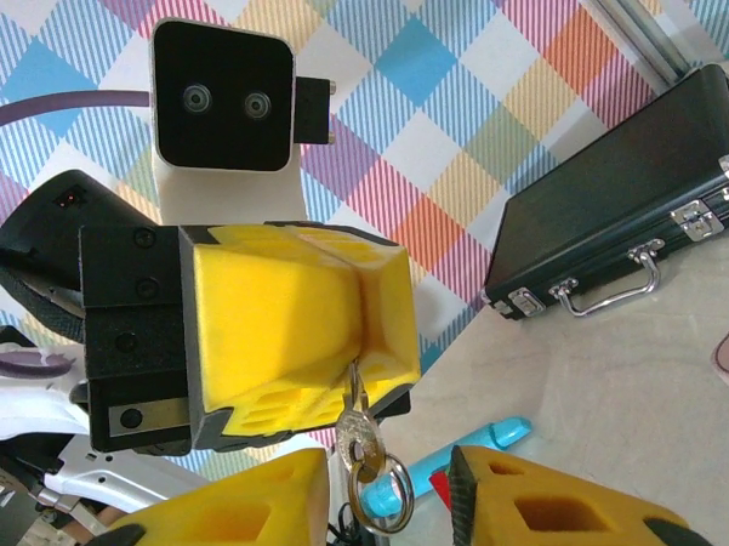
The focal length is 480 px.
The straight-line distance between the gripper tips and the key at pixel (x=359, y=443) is 1 cm.
